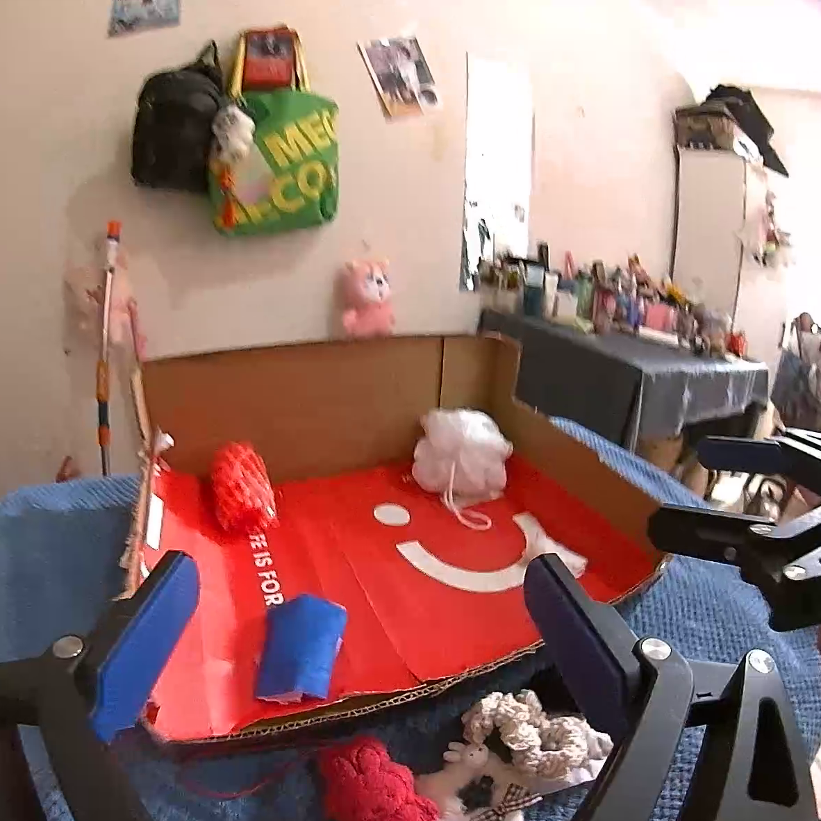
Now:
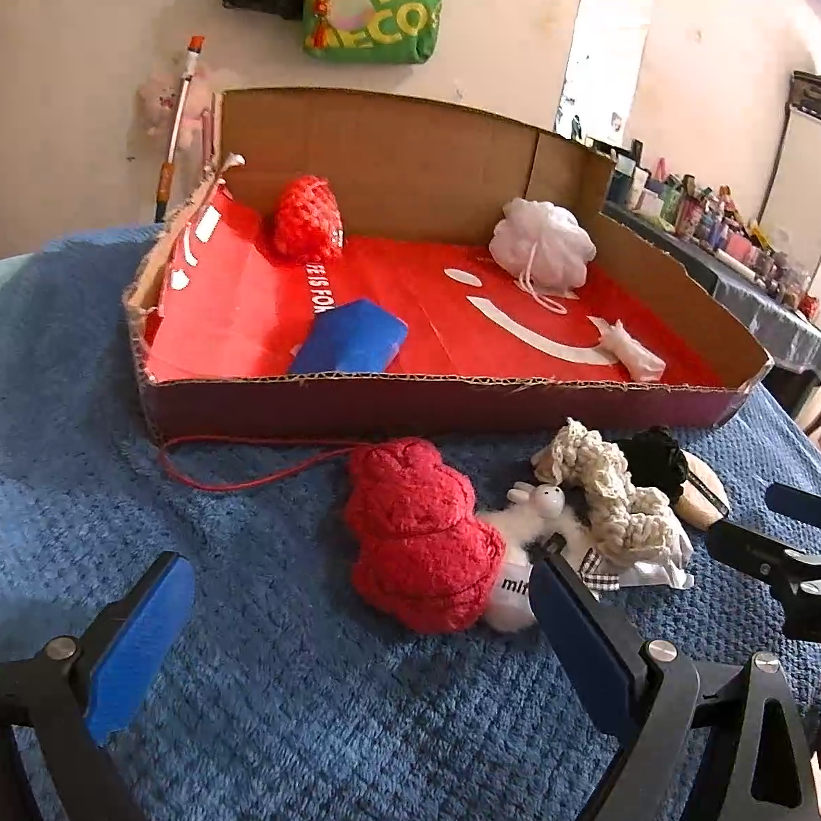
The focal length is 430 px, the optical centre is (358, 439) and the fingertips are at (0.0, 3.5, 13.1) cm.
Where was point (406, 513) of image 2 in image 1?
[364, 809]
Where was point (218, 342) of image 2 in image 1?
[196, 672]
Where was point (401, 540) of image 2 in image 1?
out of view
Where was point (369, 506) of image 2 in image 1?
[339, 805]
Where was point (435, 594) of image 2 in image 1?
out of view
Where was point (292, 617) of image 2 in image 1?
out of view
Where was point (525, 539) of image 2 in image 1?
[460, 787]
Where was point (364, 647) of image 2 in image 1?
out of view
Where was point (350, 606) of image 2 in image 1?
out of view
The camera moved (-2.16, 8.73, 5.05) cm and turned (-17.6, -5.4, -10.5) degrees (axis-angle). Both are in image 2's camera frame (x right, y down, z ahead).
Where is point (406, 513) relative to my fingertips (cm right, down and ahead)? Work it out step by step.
In image 1: (364, 809)
Lens distortion: too large to triangulate
Depth ≈ 12.4 cm
Right of the camera = (x - centre x) · depth / focal length = (406 - 358) · 12.4 / 430 = 1.4 cm
Down from the camera = (y - centre y) · depth / focal length = (513 - 439) · 12.4 / 430 = 2.1 cm
Offset = (right, down, depth) - fingertips = (1.4, 2.1, 12.4) - (0.0, 3.5, 13.1) = (1.4, -1.4, -0.7) cm
Would closing now pinch that exact spot? maybe
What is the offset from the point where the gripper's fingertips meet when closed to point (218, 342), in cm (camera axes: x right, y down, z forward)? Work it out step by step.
In image 1: (196, 672)
Lens distortion: too large to triangulate
Depth ≈ 18.3 cm
Right of the camera ≈ -6.3 cm
Down from the camera ≈ -4.3 cm
Offset = (right, down, depth) - fingertips = (-6.3, -4.3, 18.3) - (0.0, 3.5, 13.1) = (-6.3, -7.8, 5.2) cm
Would closing now pinch that exact spot? no
